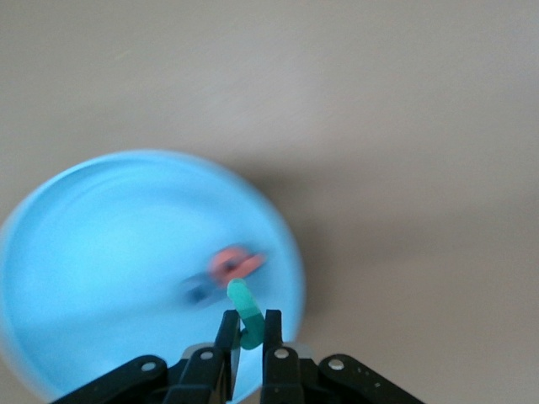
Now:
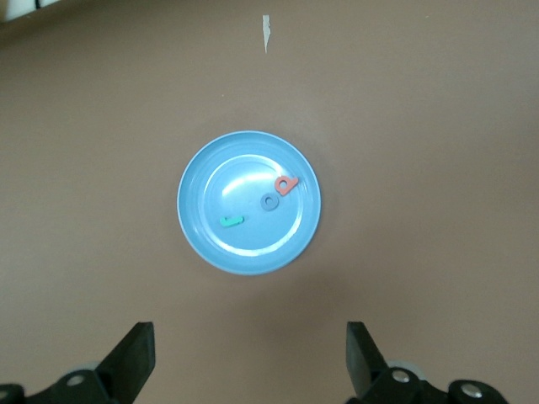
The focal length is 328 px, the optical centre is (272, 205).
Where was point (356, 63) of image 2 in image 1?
[415, 41]
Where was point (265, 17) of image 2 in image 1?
out of view
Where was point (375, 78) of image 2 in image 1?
[442, 81]
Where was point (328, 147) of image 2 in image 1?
[328, 202]
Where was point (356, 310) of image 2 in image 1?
out of view
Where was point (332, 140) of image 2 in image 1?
[337, 189]
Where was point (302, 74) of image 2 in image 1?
[303, 42]
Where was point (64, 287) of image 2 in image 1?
out of view
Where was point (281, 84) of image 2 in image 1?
[256, 55]
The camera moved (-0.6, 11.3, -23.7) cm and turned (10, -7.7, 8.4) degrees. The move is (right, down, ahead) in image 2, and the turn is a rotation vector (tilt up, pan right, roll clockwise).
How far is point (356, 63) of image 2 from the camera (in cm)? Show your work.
Same point in image 1: (415, 41)
Lens distortion: small
With the camera's turn undone = (415, 41) rotated by (-10, 7.7, -8.4) degrees = (436, 78)
Parallax in x = 436 - 356 = 80 px
Pixels from centre = 436 - 272 = 164 px
Depth = (focal length * move right - pixels from centre * move ahead) / parallax = (328 * (-0.6) - 164 * (-23.7)) / 80 = (-196.8 - (-3886.8)) / 80 = 3690 / 80 = 46.1 cm
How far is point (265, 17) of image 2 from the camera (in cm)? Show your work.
Same point in image 1: out of view, so can't triangulate
Depth: about 46.9 cm
